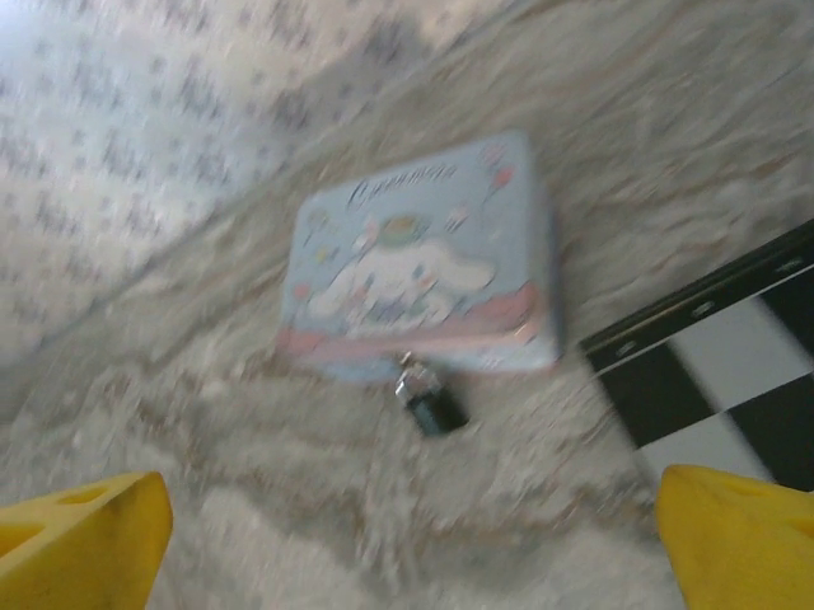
Prompt: Is a rightward sweep from the image centre the one that risks meeting the black-and-white checkerboard at (744, 362)?
Response: yes

Prompt: Where would you grab the black-and-white checkerboard at (744, 362), its right or left side, to pull it in toward the middle of the image?
Response: left

